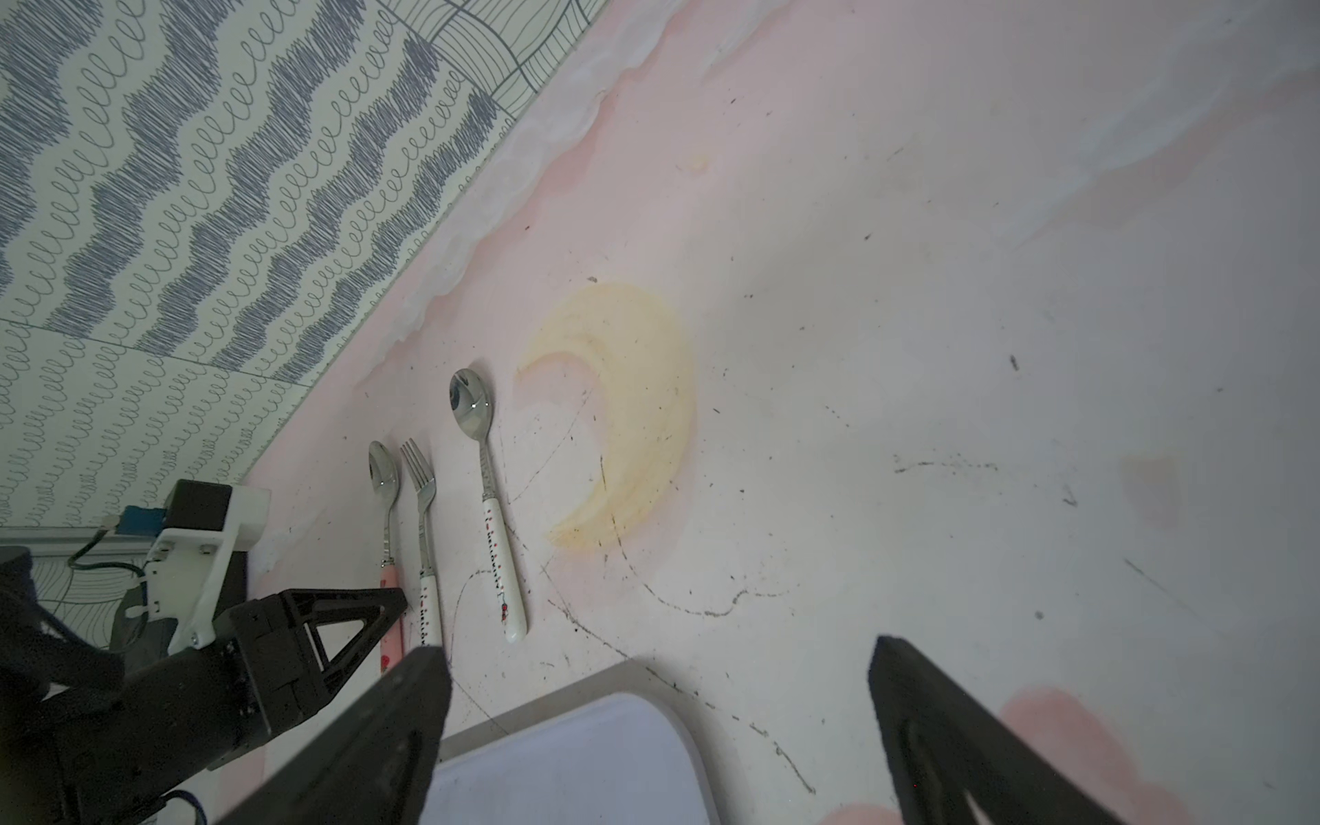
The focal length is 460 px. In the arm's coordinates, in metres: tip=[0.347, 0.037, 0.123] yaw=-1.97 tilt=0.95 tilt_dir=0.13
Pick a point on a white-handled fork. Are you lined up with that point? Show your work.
White-handled fork: pixel (419, 468)
Where the gripper would land if it went straight down: (818, 622)
Error right in the picture ~ -0.304 m
Error up in the picture ~ 0.087 m
Picture right, in the arm's axes = (cos(yaw), sin(yaw)) = (cos(-1.97), sin(-1.97)) = (-0.389, -0.921)
Picture up, in the arm's axes = (-sin(yaw), cos(yaw)) = (0.921, -0.389)
Move = error right * picture right + error up * picture up = -0.304 * (-0.389, -0.921) + 0.087 * (0.921, -0.389) = (0.198, 0.246) m
Goal = tip + move = (0.347, 0.037) + (0.198, 0.246) = (0.545, 0.283) m
Distance to move = sqrt(0.198**2 + 0.246**2) = 0.316 m
Lined up (within 0.02 m)? 0.316 >= 0.02, so no
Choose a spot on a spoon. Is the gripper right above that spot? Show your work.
Spoon: pixel (469, 399)
Where the gripper would land if it went straight down: (818, 622)
Error right in the picture ~ -0.224 m
Error up in the picture ~ 0.122 m
Picture right, in the arm's axes = (cos(yaw), sin(yaw)) = (cos(-1.97), sin(-1.97)) = (-0.389, -0.921)
Picture up, in the arm's axes = (-sin(yaw), cos(yaw)) = (0.921, -0.389)
Move = error right * picture right + error up * picture up = -0.224 * (-0.389, -0.921) + 0.122 * (0.921, -0.389) = (0.199, 0.159) m
Goal = tip + move = (0.347, 0.037) + (0.199, 0.159) = (0.546, 0.196) m
Distance to move = sqrt(0.199**2 + 0.159**2) = 0.255 m
Lined up (within 0.02 m)? 0.255 >= 0.02, so no
